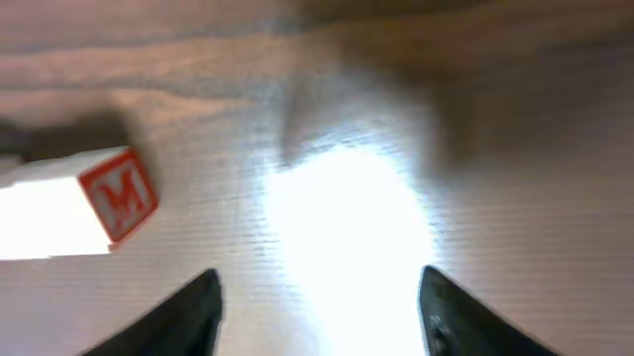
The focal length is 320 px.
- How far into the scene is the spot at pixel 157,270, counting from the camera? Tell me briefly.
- 6.7 in.
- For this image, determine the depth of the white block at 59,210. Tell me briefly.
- 4.5 in.
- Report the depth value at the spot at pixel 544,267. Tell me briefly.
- The depth is 4.9 in.
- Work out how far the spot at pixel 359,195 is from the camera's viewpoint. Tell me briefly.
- It's 5.0 in away.
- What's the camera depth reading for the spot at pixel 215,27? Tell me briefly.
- The spot at pixel 215,27 sits about 4.3 in away.
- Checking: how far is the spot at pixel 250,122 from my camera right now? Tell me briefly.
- The depth is 4.8 in.
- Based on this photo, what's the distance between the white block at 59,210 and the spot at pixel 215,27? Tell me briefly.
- I get 3.4 in.
